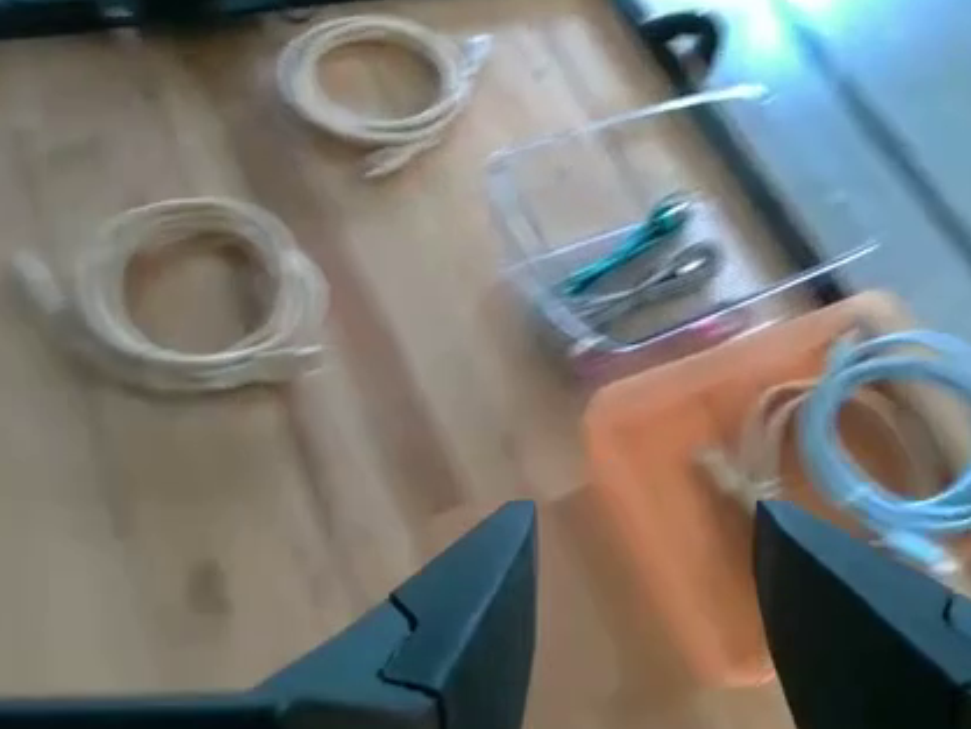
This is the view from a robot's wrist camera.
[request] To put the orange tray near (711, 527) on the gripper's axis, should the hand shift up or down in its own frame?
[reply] down
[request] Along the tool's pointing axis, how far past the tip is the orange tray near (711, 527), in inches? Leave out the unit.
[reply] 13.6
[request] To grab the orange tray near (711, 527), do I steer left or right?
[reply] right
